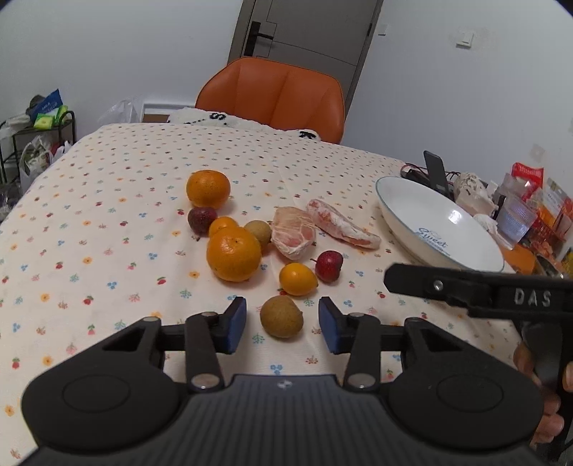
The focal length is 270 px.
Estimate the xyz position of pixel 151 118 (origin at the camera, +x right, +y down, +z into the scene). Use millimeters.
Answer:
(-825, -750, 1379)

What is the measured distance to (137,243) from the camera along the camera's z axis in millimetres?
195

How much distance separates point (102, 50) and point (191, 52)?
604 millimetres

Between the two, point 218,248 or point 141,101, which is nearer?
point 218,248

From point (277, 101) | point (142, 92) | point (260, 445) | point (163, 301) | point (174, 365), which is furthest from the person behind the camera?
point (142, 92)

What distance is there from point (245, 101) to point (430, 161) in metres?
0.606

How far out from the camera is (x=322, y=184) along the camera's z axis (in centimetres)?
36.7

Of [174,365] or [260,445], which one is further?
[174,365]

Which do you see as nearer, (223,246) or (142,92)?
(223,246)

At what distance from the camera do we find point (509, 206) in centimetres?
40.1

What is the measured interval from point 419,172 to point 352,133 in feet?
4.329

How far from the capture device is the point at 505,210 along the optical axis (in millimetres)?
410

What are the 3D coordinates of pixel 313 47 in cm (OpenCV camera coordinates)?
(18.6, -124.0, 139.0)

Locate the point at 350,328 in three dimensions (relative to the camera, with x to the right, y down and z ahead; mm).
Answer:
(28, 37, 106)

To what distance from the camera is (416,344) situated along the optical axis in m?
0.076

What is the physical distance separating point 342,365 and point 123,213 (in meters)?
0.226

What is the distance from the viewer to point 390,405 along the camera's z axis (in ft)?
0.161

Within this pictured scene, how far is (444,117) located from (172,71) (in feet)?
5.030

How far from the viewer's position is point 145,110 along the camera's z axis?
1.370 metres

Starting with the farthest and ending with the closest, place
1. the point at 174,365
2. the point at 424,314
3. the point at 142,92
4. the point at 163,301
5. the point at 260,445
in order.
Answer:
the point at 142,92 → the point at 424,314 → the point at 163,301 → the point at 174,365 → the point at 260,445

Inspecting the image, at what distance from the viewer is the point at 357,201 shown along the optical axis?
35.6cm

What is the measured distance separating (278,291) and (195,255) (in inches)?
2.82

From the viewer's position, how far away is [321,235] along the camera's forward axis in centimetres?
27.0
